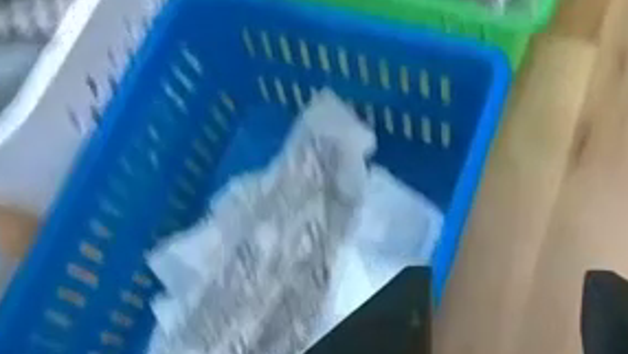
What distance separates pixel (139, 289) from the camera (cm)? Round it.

25 cm

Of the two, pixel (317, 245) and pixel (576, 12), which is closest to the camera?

pixel (317, 245)

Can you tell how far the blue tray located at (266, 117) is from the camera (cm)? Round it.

28 cm

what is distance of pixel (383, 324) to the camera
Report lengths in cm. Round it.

8 cm

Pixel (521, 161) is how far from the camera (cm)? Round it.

25 cm

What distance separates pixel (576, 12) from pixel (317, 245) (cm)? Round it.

14 cm

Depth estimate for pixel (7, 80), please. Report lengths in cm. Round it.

25 cm

